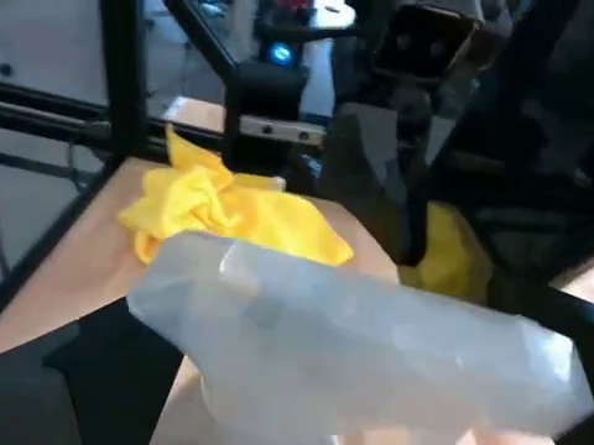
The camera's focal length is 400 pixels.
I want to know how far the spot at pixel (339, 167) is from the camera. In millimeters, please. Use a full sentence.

The spot at pixel (339, 167) appears at a camera distance of 198mm.

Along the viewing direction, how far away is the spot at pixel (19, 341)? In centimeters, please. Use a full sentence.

The camera sees the spot at pixel (19, 341) at a depth of 30.7cm.

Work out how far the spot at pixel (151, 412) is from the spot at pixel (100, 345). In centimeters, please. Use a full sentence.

Measured in 3D, the distance from the spot at pixel (151, 412) to the spot at pixel (100, 345) is 2.6cm.

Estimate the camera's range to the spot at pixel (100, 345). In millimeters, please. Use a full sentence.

Measured from the camera, the spot at pixel (100, 345) is 68mm away.

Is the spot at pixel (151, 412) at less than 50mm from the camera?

No

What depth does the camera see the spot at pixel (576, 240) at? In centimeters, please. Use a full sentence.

Seen from the camera, the spot at pixel (576, 240) lies at a depth of 7.8cm.

